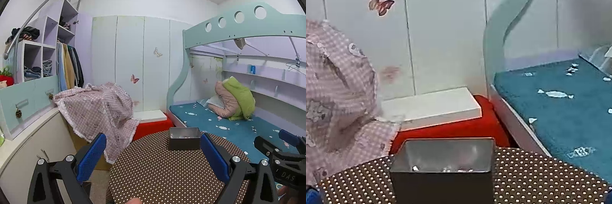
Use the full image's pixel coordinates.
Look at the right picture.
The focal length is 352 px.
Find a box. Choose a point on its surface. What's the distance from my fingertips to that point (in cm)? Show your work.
Where the fingertips would meet: pixel (466, 187), depth: about 12.9 cm
Box: pixel (443, 181), depth: about 46.1 cm
Forward = object depth - fingertip depth = 46.1 - 12.9 = 33.2 cm
Right of the fingertips: about -2.8 cm
Down from the fingertips: about 8.7 cm
Total distance = sqrt(forward^2 + right^2 + down^2) = sqrt(33.2^2 + (-2.8)^2 + 8.7^2) = 34.4 cm
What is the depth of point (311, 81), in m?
1.107
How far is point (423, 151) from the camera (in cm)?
54.9
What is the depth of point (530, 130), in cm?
132.6
